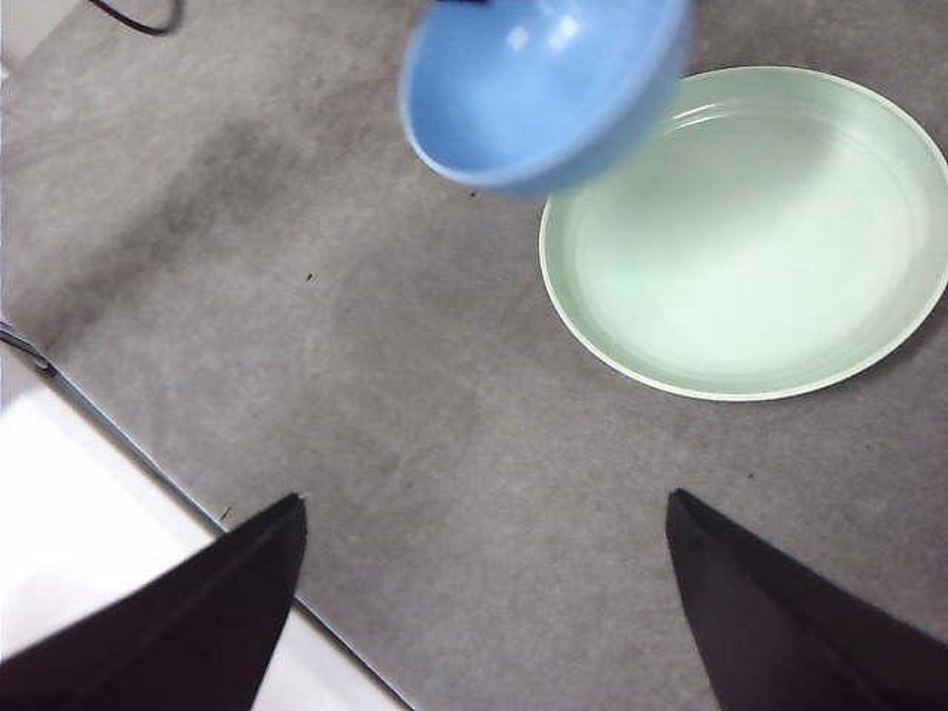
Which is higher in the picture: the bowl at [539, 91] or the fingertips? The bowl at [539, 91].
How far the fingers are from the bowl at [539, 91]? Roughly 31.3 centimeters.
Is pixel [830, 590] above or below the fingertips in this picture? Below.
